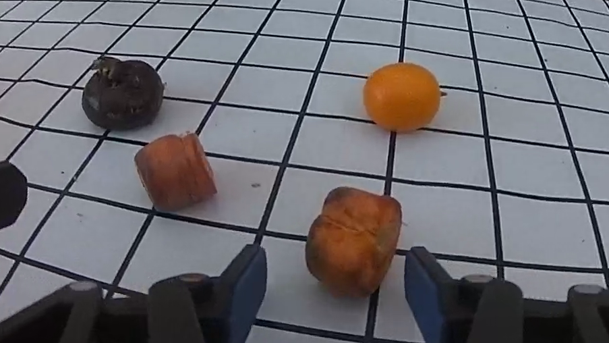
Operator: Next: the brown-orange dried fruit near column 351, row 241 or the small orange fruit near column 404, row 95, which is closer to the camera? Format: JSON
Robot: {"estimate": "brown-orange dried fruit"}
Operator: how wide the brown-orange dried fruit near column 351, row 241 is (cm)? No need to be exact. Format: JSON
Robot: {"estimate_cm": 3}
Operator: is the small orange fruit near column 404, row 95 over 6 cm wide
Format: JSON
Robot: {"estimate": false}
